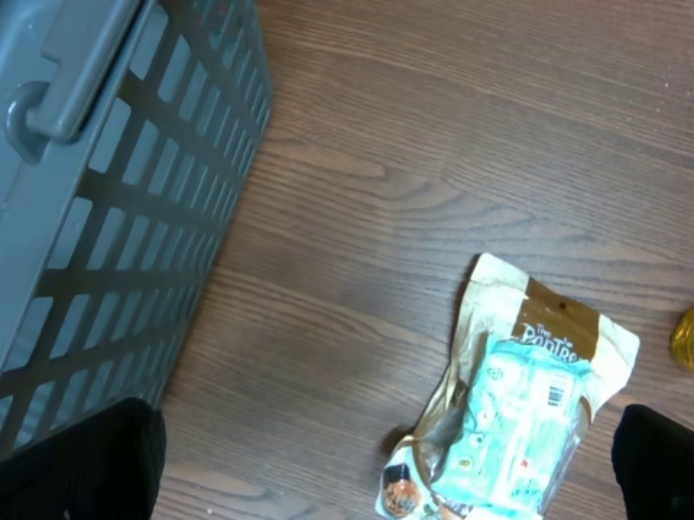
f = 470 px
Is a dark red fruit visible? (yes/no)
no
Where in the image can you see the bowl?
I don't see any bowl in this image.
